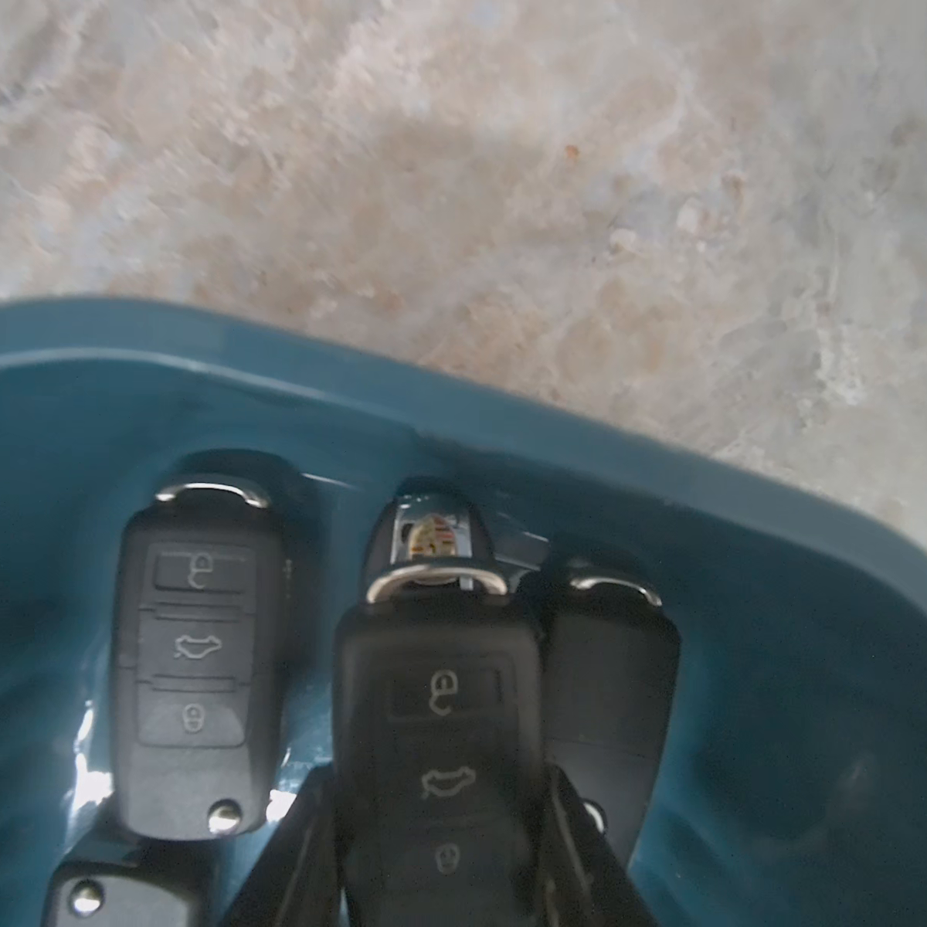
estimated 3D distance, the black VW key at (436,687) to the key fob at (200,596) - 50 millimetres.
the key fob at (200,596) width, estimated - 31 millimetres.
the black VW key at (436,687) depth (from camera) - 82 millimetres.
